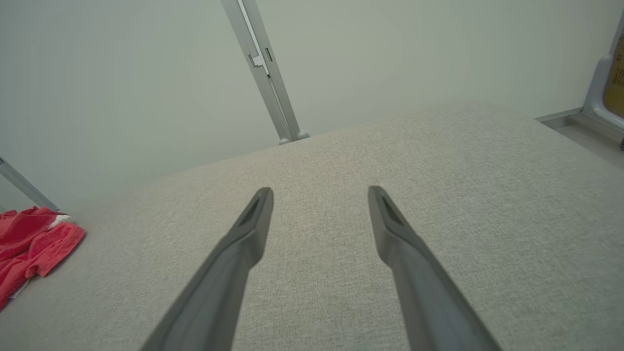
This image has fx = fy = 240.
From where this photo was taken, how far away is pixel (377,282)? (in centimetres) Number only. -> 18.2
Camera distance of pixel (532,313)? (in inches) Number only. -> 5.6
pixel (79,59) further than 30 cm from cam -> Yes
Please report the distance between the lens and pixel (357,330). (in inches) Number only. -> 6.4
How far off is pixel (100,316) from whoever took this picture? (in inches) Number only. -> 8.7
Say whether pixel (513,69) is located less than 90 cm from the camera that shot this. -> Yes
